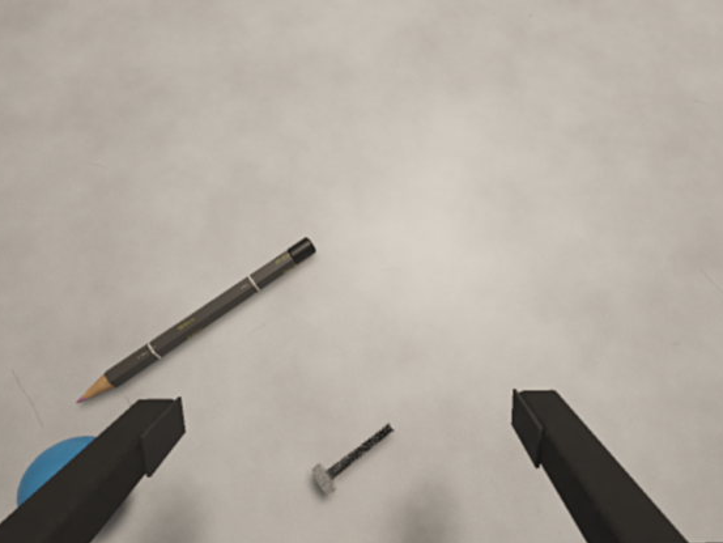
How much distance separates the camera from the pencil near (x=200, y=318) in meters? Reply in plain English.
It's about 0.222 metres away.
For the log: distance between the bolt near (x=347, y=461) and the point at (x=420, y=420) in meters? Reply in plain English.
I get 0.041 metres.
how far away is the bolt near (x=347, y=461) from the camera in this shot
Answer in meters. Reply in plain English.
I'd estimate 0.204 metres.
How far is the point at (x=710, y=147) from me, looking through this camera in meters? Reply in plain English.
That's 0.267 metres.
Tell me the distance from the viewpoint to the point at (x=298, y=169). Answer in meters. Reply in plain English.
I'd say 0.258 metres.
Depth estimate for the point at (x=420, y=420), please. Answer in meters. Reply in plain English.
It's roughly 0.218 metres from the lens.
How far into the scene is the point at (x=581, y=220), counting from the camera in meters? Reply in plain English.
Close to 0.252 metres.
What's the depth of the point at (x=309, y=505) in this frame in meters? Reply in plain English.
It's roughly 0.207 metres from the lens.
